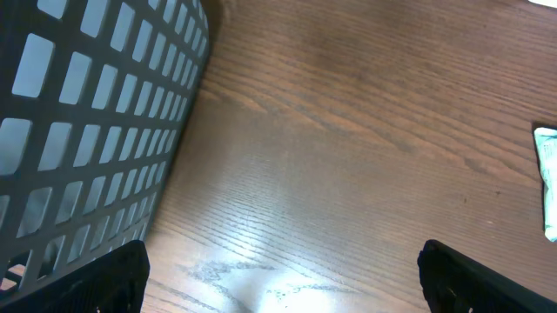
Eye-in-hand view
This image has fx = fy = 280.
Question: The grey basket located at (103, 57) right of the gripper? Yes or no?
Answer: no

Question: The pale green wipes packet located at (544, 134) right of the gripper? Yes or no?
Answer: yes

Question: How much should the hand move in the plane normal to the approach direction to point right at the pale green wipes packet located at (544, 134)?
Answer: 12 inches right, 2 inches down

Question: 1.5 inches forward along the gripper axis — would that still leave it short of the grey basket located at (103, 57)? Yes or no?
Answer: yes

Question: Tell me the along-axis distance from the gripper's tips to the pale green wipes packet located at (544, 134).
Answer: 9 inches

